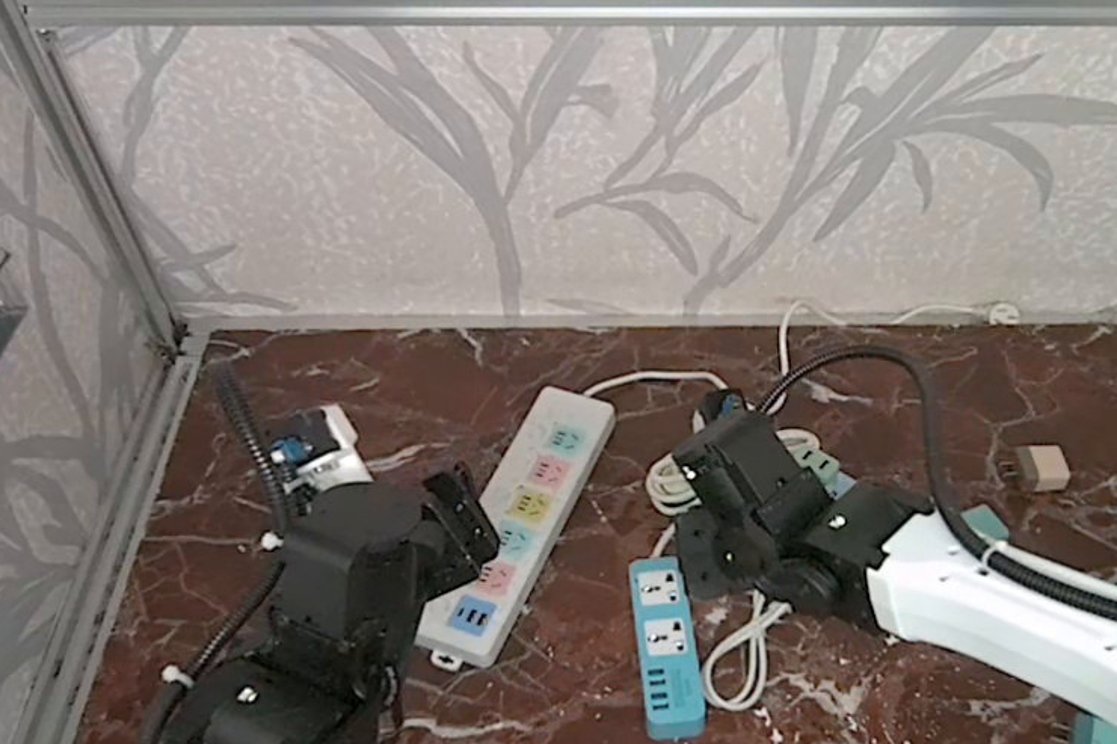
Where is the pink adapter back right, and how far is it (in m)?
(1045, 470), 1.091 m
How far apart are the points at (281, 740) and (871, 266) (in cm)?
88.5
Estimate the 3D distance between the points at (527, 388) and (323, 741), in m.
0.674
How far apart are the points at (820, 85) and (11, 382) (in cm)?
79.9
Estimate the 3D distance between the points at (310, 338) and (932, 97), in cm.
71.8
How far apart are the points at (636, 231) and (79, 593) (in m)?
0.670
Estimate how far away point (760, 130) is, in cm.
110.4
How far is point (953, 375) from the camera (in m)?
1.218
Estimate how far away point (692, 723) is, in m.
0.932
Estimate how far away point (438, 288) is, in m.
1.260
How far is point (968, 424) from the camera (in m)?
1.167
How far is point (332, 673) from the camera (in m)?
0.581
